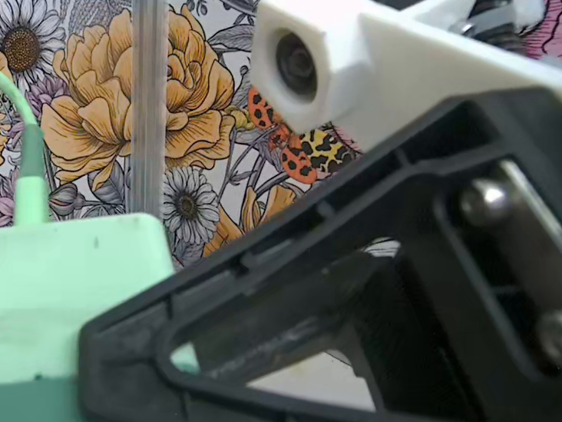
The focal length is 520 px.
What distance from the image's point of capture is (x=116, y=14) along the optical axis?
0.694 meters

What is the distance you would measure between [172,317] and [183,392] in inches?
0.45

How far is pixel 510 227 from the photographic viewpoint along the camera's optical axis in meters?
0.093

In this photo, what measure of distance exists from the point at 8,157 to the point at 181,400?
0.626 m

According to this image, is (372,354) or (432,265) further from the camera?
(372,354)

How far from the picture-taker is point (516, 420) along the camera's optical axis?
0.086 m

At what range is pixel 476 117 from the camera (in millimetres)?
101

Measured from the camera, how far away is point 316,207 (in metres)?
0.097

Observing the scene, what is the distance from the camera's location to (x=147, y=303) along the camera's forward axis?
0.287 feet

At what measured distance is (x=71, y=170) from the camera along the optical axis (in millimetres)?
702

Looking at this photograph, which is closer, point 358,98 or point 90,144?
point 358,98

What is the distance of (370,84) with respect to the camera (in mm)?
149

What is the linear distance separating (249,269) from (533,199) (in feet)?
0.139

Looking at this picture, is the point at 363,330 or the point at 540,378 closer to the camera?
the point at 540,378

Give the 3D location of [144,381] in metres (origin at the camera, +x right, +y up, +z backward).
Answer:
(-0.022, -0.025, -0.082)

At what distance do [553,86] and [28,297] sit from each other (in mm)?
105

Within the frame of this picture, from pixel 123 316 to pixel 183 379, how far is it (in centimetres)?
1.4

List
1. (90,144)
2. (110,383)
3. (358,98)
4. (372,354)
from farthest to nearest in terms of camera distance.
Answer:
(90,144)
(358,98)
(372,354)
(110,383)

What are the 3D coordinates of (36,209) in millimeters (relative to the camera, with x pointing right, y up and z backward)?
(-54, 0, -105)

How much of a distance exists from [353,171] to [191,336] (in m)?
0.039

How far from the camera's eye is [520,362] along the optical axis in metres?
0.085

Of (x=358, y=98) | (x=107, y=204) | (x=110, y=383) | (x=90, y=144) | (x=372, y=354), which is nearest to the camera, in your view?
(x=110, y=383)

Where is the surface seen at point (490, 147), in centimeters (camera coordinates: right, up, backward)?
(3.1, 1.0, -9.6)
